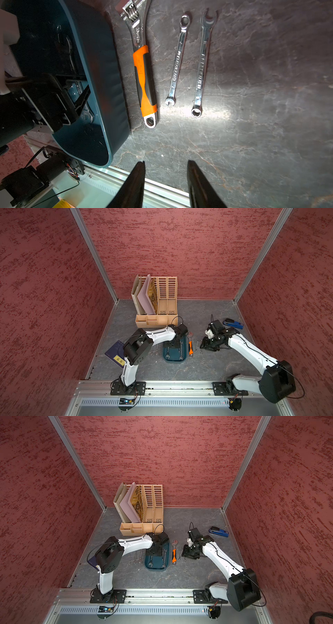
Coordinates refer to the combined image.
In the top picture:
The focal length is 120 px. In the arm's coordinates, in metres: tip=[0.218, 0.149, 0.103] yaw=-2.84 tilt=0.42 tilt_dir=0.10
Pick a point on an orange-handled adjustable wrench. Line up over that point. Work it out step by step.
Orange-handled adjustable wrench: pixel (143, 81)
Going straight down, the gripper lands at: (191, 115)
Gap right in the image ≈ -0.069 m
Gap up in the image ≈ 0.047 m
Image right, in the arm's axes = (cos(yaw), sin(yaw)) = (cos(-2.84), sin(-2.84)) = (-0.955, -0.297)
Image up, in the arm's axes = (-sin(yaw), cos(yaw)) = (0.297, -0.955)
Move = gap right · image right + gap up · image up = -0.069 · (-0.955, -0.297) + 0.047 · (0.297, -0.955) = (0.080, -0.024) m
Target = tip + move = (0.218, 0.149) + (0.080, -0.024) = (0.298, 0.125) m
Length of the move = √(0.080² + (-0.024)²) = 0.084 m
Lined up before moving (within 0.02 m)? 0.084 ≥ 0.02, so no
